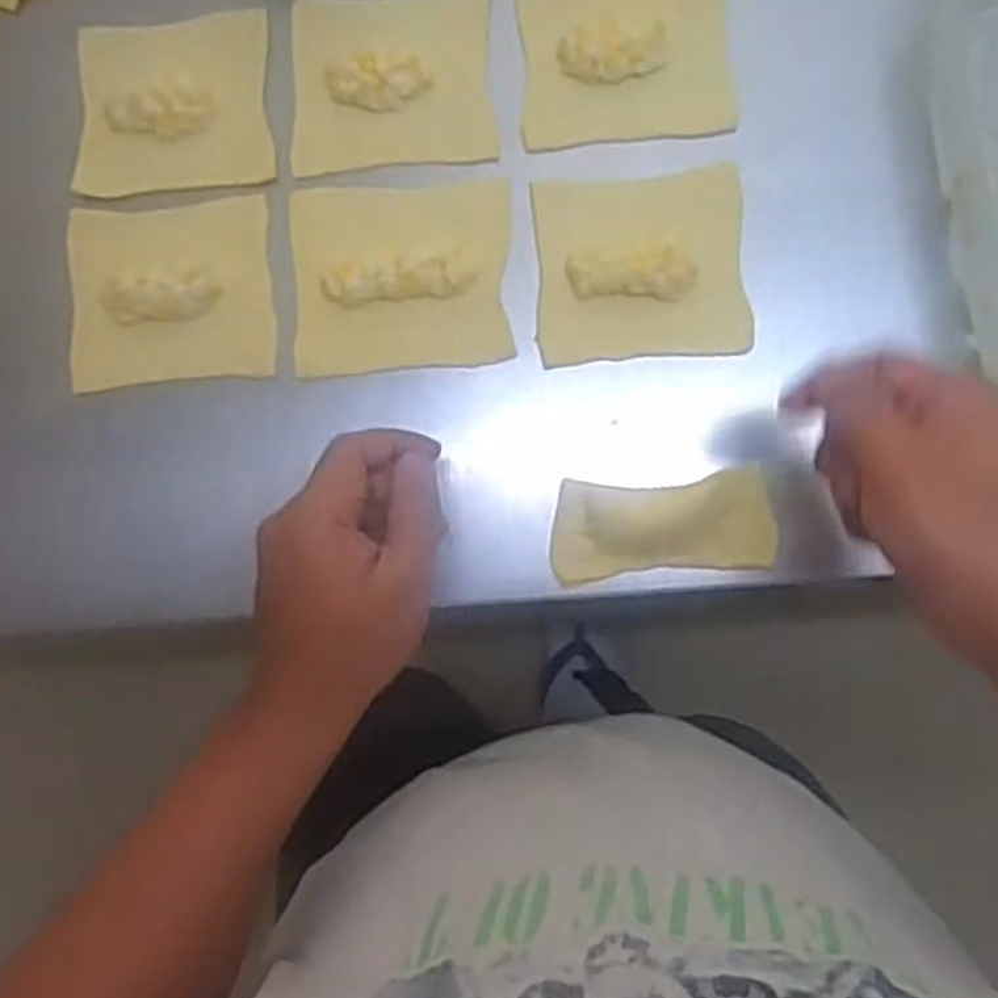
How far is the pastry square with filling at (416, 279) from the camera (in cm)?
51.8
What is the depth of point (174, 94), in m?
0.537
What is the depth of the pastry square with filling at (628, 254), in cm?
51.1
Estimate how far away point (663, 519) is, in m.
0.489
